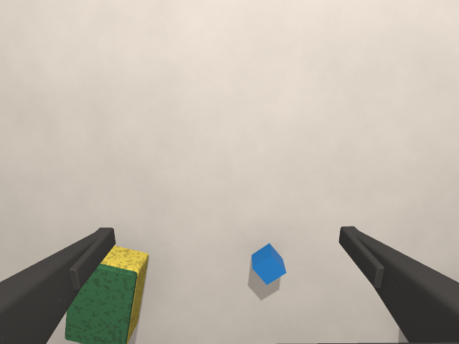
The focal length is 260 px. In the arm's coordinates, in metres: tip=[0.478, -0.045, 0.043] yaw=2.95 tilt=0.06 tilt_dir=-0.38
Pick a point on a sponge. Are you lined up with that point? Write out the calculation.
Sponge: pixel (109, 299)
Going straight down, the gripper lands at: (234, 169)
Error right in the picture ≈ -0.115 m
Error up in the picture ≈ -0.117 m
Picture right, in the arm's axes = (cos(yaw), sin(yaw)) = (cos(2.95), sin(2.95)) = (-0.982, 0.190)
Picture up, in the arm's axes = (-sin(yaw), cos(yaw)) = (-0.190, -0.982)
Move = error right × picture right + error up × picture up = -0.115 × (-0.982, 0.190) + (-0.117) × (-0.190, -0.982) = (0.135, 0.093) m
New position = tip + move = (0.478, -0.045) + (0.135, 0.093) = (0.613, 0.048) m
Distance to move = √(0.135² + 0.093²) = 0.164 m
Lined up (within 0.02 m)? 0.164 ≥ 0.02, so no
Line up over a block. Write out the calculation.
Block: pixel (268, 264)
Going straight down, the gripper lands at: (234, 169)
Error right in the picture ≈ 0.032 m
Error up in the picture ≈ -0.083 m
Picture right, in the arm's axes = (cos(yaw), sin(yaw)) = (cos(2.95), sin(2.95)) = (-0.982, 0.190)
Picture up, in the arm's axes = (-sin(yaw), cos(yaw)) = (-0.190, -0.982)
Move = error right × picture right + error up × picture up = 0.032 × (-0.982, 0.190) + (-0.083) × (-0.190, -0.982) = (-0.016, 0.088) m
New position = tip + move = (0.478, -0.045) + (-0.016, 0.088) = (0.462, 0.043) m
Distance to move = √((-0.016)² + 0.088²) = 0.089 m
Already lined up (within 0.02 m)? 0.089 ≥ 0.02, so no
